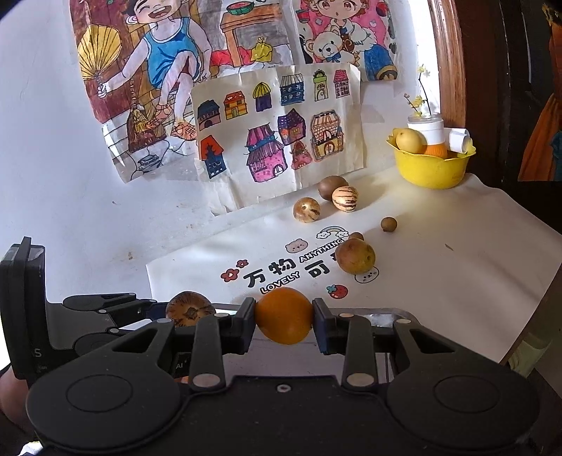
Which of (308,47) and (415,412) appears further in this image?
(308,47)

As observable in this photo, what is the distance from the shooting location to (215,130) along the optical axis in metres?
0.429

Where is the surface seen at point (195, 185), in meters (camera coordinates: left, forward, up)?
(0.169, 0.474, 0.108)

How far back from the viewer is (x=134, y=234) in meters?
0.469

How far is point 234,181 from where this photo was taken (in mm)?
496

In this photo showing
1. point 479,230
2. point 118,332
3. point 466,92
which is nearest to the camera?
point 118,332

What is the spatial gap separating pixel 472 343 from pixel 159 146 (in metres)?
0.564

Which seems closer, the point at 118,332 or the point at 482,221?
the point at 118,332

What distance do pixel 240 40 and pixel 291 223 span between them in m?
0.367

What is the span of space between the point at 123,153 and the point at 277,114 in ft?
0.953

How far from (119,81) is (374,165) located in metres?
0.584

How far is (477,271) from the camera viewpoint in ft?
1.054

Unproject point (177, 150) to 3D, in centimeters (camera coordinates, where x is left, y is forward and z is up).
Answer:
(19.0, 42.5, 16.5)

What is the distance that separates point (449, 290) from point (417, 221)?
17.0cm

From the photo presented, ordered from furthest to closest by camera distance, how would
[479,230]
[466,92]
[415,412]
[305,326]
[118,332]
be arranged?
[466,92], [479,230], [118,332], [305,326], [415,412]

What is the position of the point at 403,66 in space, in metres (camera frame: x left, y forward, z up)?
(-0.294, 0.490, 0.431)

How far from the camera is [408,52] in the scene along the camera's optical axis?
18.56 inches

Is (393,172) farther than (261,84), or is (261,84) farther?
(393,172)

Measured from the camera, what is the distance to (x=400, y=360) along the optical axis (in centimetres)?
7.0

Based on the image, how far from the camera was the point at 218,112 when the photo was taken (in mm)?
411

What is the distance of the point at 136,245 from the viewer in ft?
1.574

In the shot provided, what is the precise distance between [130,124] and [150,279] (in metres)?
0.290

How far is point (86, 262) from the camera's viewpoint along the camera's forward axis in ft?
1.465
